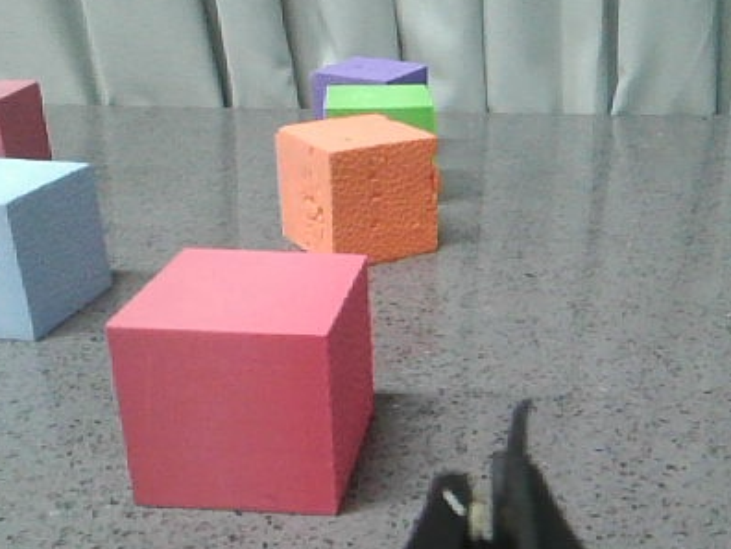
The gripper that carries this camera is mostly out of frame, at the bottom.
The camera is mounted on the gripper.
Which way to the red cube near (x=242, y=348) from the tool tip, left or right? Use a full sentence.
The red cube near (x=242, y=348) lies to the gripper's left.
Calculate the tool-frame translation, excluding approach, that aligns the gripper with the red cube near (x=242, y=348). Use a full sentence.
In the gripper's own frame, pointing the fingers straight at the red cube near (x=242, y=348) calls for a shift of 6.7 cm to the left and 3.1 cm down.
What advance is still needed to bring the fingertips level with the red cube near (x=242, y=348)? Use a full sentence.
Along the tool axis, the red cube near (x=242, y=348) sits beyond the tool tip by 12.9 cm.
